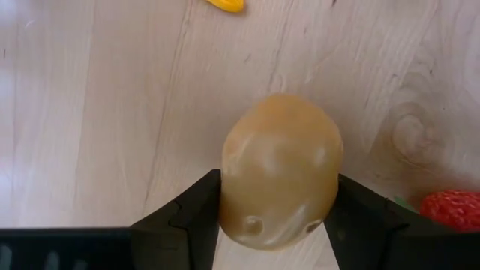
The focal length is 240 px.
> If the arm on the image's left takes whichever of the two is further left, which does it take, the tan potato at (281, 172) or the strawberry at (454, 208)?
The tan potato.
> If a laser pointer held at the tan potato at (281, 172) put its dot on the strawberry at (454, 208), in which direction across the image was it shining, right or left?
Right.
